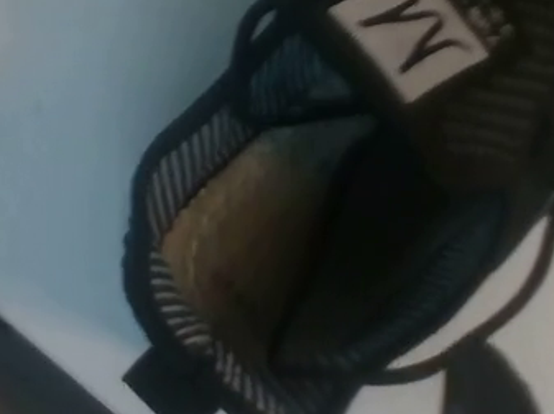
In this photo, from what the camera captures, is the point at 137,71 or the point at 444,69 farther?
the point at 137,71

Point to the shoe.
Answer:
(388, 151)

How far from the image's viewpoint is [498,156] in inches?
9.05

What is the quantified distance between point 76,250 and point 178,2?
85 mm

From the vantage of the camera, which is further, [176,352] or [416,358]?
[416,358]

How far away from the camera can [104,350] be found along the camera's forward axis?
31.9cm

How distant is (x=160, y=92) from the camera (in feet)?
1.022

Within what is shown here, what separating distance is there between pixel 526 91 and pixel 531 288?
0.095 metres

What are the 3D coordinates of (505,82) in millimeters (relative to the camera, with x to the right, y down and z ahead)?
(52, -28, 229)

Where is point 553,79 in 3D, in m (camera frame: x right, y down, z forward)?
(0.064, -0.029, 0.232)

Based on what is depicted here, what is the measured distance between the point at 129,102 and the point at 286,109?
0.206 feet

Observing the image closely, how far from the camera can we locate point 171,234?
260 millimetres

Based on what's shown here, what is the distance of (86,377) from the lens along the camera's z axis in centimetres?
32.0

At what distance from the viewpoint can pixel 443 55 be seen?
22.5 cm

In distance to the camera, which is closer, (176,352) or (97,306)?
(176,352)

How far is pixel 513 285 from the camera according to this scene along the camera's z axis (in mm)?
307

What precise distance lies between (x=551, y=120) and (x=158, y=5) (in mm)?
134

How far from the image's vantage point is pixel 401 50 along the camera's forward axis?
0.729 feet
